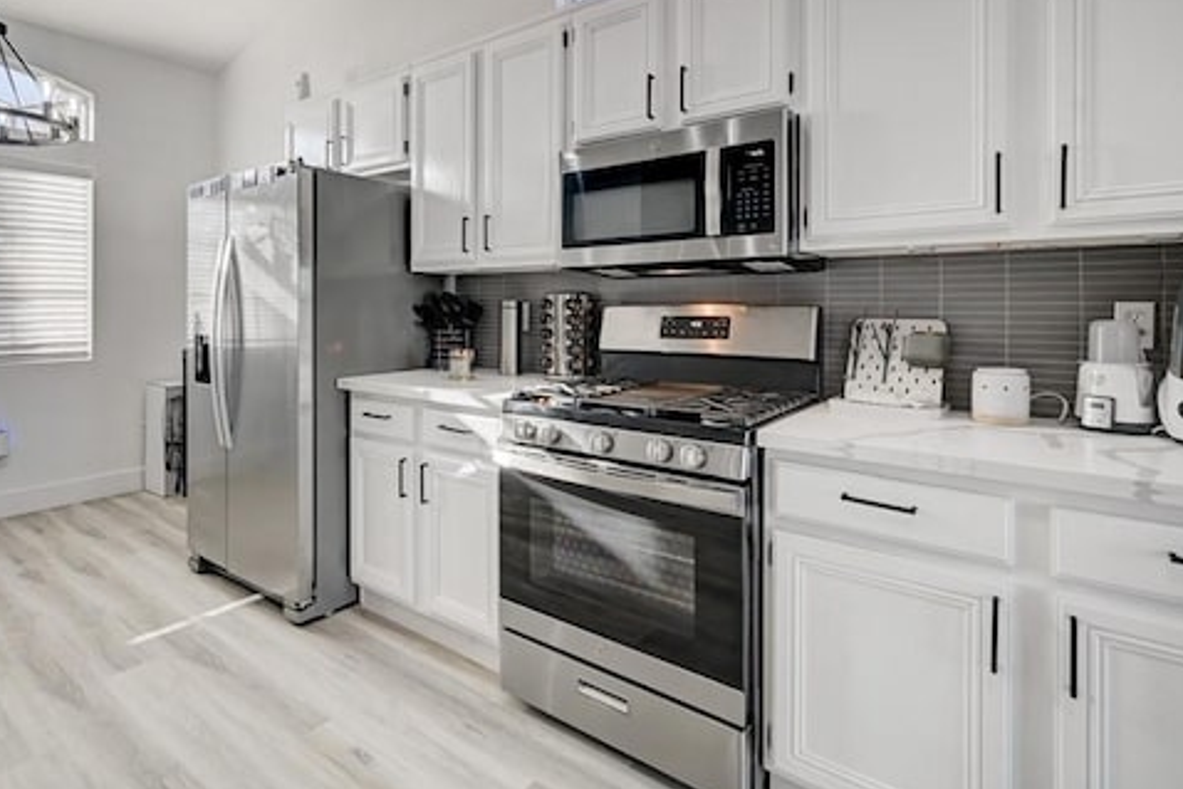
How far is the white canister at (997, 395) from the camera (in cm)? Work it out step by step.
Edge pixels: (969, 396), (1032, 396)
True size ≈ 15.7 cm
Size in the image = 1032 − 969 = 63 px
Focal length ≈ 670 px
Distance from the camera = focal length × true size / size in the image = 670 × 15.7 / 63 = 167.0 cm
